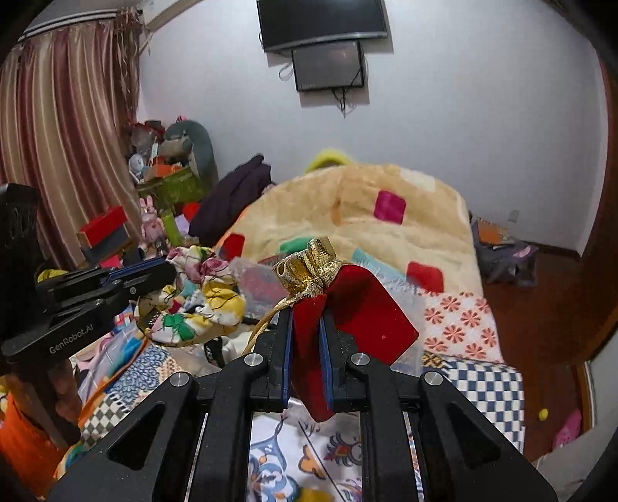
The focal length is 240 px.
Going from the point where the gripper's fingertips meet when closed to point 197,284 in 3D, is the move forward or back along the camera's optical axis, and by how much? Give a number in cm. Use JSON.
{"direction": "forward", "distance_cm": 4.2}

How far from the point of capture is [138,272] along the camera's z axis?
0.463 ft

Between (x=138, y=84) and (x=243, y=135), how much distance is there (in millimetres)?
1311

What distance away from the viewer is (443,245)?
1.772 ft

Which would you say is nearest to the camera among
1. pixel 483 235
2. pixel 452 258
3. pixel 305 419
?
pixel 305 419

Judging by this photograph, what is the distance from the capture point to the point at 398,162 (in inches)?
50.17

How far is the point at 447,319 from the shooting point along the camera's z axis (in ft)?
1.172

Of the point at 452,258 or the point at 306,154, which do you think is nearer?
the point at 452,258

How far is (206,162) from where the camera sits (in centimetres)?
157.3

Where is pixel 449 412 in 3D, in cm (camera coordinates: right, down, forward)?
(4.5, 4.7, 5.0)

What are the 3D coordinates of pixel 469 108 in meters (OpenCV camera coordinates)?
(0.943, -0.831, 0.900)

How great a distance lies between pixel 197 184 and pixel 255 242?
4.049ft

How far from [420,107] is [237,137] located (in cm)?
123.0

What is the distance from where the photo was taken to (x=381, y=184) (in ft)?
2.074

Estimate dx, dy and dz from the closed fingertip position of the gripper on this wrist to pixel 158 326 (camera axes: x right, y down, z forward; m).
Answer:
(-0.098, 0.011, 0.006)

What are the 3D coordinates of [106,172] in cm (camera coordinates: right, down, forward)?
(-147.8, -63.4, 126.2)

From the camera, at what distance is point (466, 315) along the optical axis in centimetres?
35.0

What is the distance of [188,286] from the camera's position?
6.54 inches

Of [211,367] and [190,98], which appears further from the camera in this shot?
[190,98]

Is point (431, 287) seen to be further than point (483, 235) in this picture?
No

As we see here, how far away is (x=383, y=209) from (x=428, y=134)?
0.904 metres

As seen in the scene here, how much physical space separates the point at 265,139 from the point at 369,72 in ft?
2.687

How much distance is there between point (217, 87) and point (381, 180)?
57.36 inches

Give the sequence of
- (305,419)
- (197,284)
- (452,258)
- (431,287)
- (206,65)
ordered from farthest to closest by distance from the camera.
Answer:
(206,65), (452,258), (431,287), (305,419), (197,284)

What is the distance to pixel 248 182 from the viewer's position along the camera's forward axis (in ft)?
2.877

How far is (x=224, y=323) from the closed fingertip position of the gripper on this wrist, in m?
0.066

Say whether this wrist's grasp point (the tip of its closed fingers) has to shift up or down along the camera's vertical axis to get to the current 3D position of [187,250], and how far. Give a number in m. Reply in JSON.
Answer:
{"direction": "up", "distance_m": 0.041}
